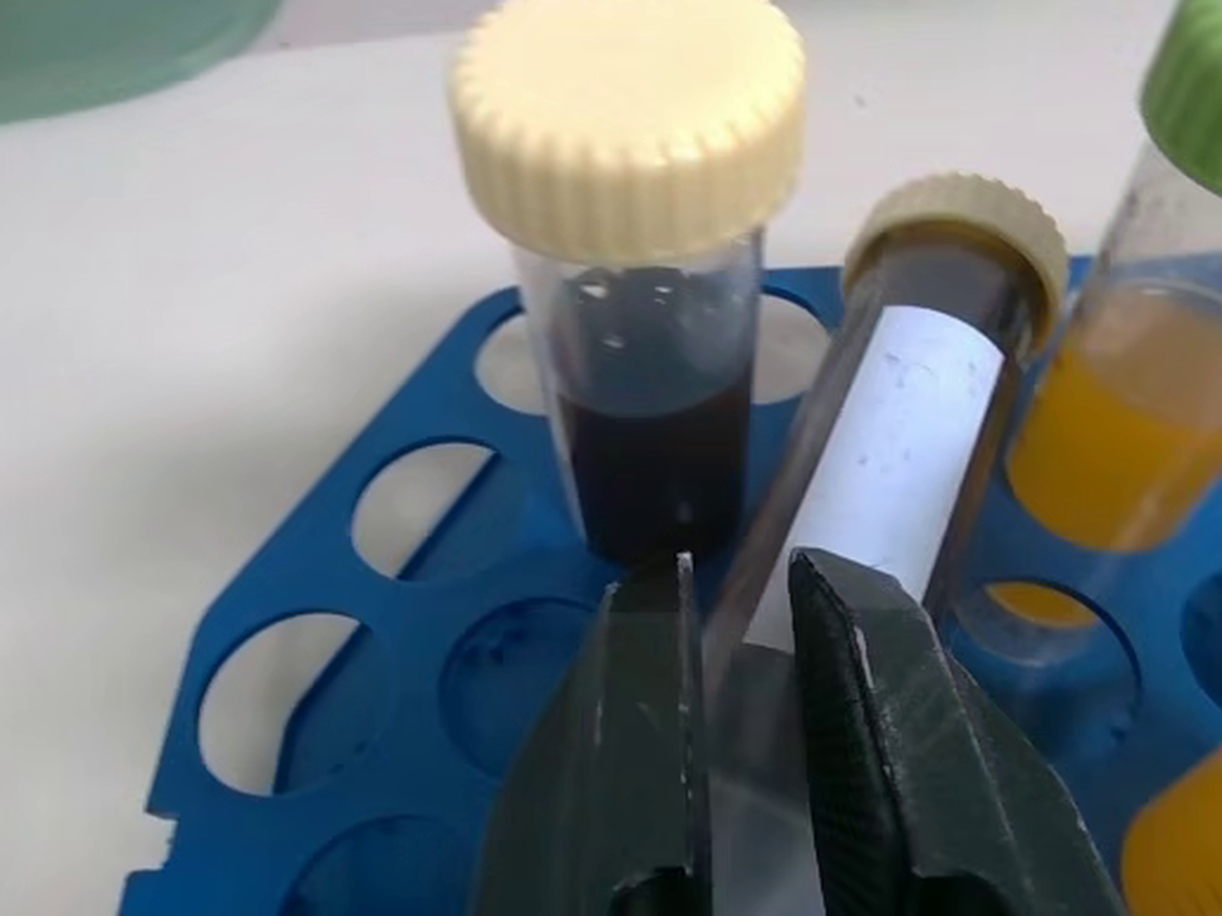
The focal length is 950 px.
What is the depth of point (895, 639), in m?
0.08
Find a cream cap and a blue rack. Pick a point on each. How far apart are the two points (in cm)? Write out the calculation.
Cream cap: at (625, 100), depth ~ 8.8 cm
Blue rack: at (288, 907), depth ~ 12.0 cm
Gap in the image plane ~ 10.0 cm
Depth gap = 12.0 - 8.8 = 3.2 cm
Total distance = sqrt(gap in the image plane**2 + depth gap**2) = sqrt(10.0**2 + 3.2**2) = 10.5 cm
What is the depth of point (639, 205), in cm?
8.8
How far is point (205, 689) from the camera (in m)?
0.14
